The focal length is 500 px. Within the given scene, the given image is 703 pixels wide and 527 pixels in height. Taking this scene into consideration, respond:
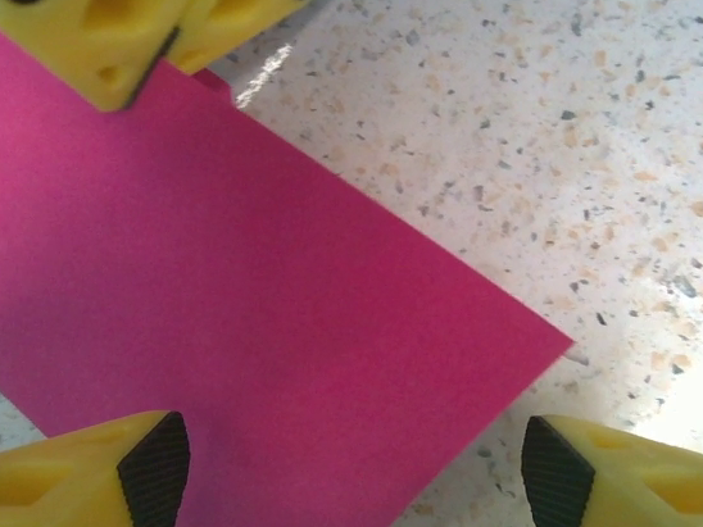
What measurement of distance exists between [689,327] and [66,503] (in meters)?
0.114

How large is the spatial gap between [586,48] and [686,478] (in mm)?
89

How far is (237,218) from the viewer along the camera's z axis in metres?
0.103

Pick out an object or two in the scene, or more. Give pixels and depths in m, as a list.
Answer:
- paper (231,321): 0.106 m

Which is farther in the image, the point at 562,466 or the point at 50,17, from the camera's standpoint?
the point at 562,466

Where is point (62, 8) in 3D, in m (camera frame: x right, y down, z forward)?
(-0.032, -0.028, 0.054)

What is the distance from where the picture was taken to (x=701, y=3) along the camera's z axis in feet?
0.354

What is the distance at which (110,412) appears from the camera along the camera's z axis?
0.372 feet

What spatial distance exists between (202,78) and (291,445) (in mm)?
89

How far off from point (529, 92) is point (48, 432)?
0.137 metres

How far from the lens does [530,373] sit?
9.5 centimetres

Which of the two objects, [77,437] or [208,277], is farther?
[208,277]

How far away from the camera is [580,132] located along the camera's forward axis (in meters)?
0.109

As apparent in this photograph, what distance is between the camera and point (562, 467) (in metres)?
0.077

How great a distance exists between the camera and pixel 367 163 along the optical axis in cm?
11.6

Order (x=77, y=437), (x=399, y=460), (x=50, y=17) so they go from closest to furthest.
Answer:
(x=50, y=17) → (x=77, y=437) → (x=399, y=460)

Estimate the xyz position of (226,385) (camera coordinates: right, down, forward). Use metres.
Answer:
(-0.027, 0.026, 0.107)

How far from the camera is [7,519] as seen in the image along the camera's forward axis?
5.7 centimetres
